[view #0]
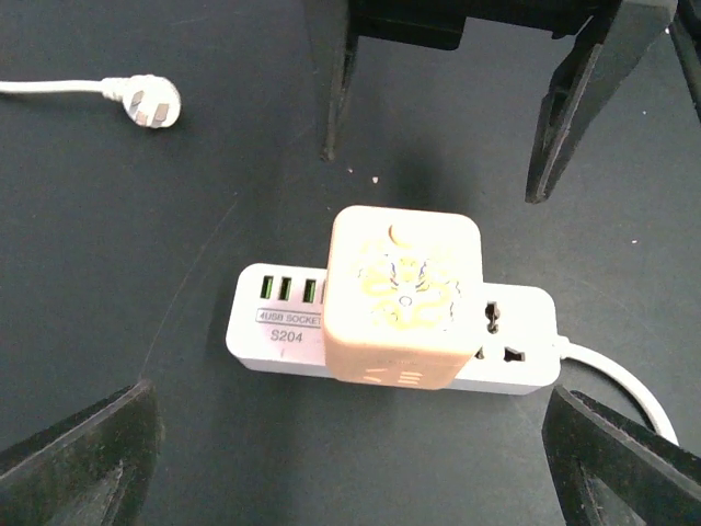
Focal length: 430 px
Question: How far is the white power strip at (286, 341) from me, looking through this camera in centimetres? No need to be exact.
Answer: 21

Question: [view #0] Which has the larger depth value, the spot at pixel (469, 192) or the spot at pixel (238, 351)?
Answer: spot at pixel (469, 192)

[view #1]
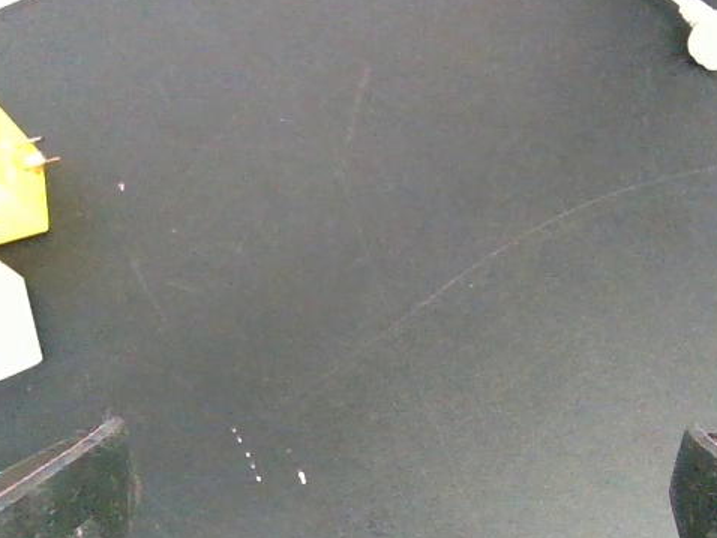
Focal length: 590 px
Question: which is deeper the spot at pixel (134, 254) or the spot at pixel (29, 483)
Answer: spot at pixel (134, 254)

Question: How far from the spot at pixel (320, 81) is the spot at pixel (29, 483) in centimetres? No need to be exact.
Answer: 35

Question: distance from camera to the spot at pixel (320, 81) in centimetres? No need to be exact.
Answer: 39

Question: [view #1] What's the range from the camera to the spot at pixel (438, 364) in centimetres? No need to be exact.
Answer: 30

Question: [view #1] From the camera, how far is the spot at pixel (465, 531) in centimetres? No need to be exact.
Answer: 27

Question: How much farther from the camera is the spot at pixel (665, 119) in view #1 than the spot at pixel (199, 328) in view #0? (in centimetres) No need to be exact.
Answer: 12

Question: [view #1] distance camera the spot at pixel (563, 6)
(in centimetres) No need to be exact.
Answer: 41

